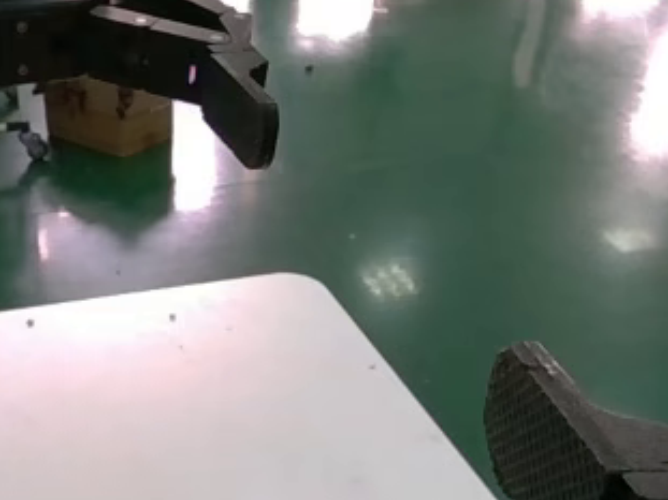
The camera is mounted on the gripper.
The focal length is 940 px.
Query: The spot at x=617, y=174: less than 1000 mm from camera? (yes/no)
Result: No
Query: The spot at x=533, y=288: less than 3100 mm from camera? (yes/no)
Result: Yes
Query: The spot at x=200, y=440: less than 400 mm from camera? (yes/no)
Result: No
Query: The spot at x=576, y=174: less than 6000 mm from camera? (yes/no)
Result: Yes
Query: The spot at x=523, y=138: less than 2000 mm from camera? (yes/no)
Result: No
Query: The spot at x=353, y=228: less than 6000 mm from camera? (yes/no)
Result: Yes
